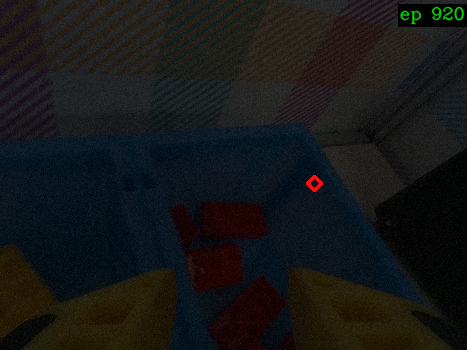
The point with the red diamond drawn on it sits 238 mm from the camera.
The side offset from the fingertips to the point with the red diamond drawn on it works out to 70 mm to the right.
